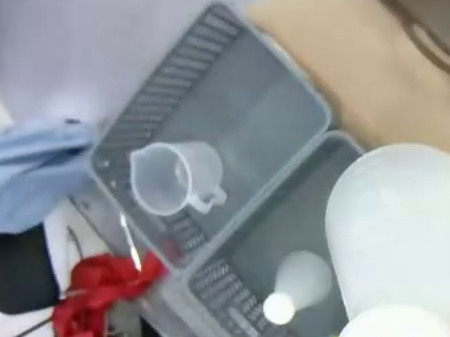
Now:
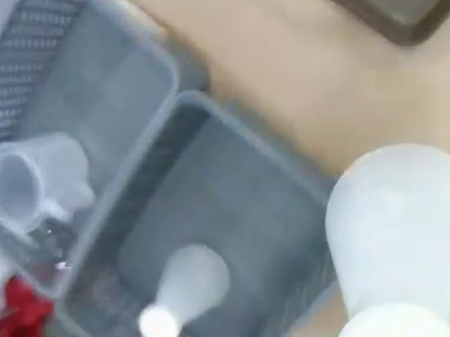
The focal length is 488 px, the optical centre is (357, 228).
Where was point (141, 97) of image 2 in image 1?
[280, 124]
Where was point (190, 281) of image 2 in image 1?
[302, 280]
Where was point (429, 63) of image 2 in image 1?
out of view
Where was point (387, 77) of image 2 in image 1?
out of view
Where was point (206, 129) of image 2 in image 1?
[332, 159]
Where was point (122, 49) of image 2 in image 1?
[268, 81]
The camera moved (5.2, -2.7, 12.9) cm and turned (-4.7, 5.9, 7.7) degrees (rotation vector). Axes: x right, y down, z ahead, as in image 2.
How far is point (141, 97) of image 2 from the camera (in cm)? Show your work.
Match in image 1: (280, 124)
Lens distortion: too large to triangulate
Depth by eye ≈ 52.4 cm
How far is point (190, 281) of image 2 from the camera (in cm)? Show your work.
Match in image 1: (302, 280)
Lens distortion: too large to triangulate
Depth by eye ≈ 52.3 cm
